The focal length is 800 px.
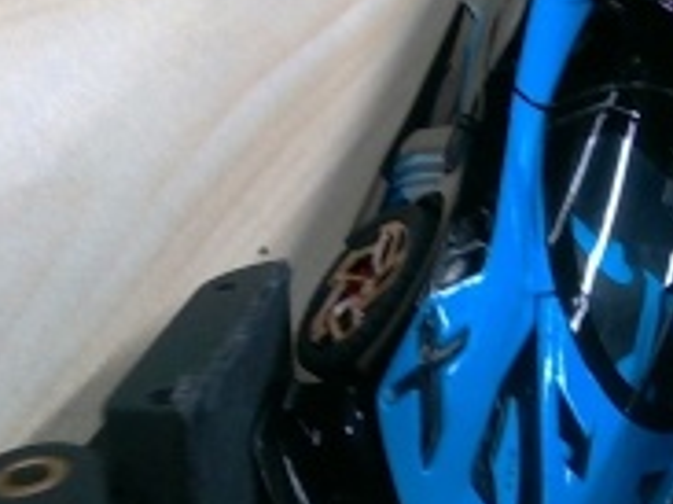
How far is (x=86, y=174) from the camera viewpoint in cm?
11.9

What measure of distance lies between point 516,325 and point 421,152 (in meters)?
0.03

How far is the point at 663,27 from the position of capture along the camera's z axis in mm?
98

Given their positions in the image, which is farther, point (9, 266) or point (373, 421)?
point (9, 266)

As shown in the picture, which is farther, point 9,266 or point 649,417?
point 9,266

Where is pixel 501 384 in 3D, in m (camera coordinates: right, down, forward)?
(0.016, 0.013, 0.077)

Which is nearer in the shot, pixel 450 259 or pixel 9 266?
pixel 450 259

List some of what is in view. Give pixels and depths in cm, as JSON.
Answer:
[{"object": "glossy blue-and-black toy racing car", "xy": [590, 281], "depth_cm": 8.1}]

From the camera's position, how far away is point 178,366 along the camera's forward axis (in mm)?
71

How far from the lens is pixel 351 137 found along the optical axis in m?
0.14

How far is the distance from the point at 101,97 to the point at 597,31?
2.93 inches

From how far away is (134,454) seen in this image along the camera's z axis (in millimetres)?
66

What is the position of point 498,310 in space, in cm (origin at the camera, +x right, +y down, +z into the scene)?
(1.6, 0.6, 7.8)

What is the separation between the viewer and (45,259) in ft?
0.36

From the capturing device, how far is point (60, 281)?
110mm

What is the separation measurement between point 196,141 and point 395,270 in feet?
0.18

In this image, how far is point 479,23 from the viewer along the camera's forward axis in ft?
0.38
